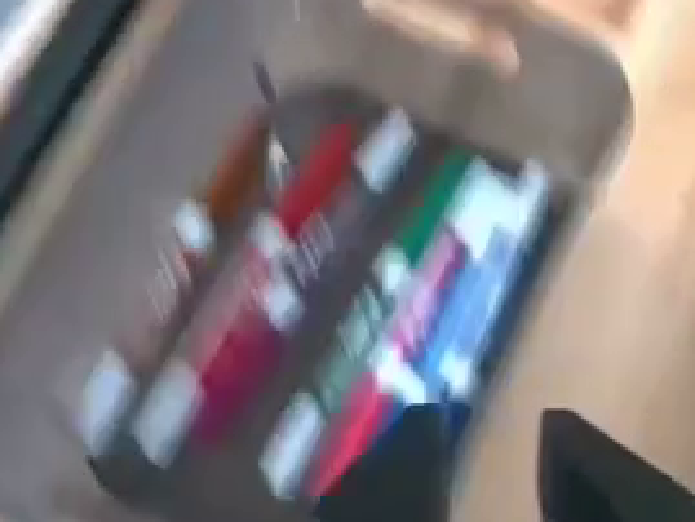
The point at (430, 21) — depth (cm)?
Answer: 28.9 centimetres
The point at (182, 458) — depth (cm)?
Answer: 29.1 centimetres
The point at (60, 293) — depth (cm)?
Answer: 31.5 centimetres
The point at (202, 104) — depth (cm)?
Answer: 32.7 centimetres
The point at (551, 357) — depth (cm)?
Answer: 29.6 centimetres
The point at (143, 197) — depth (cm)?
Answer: 32.4 centimetres
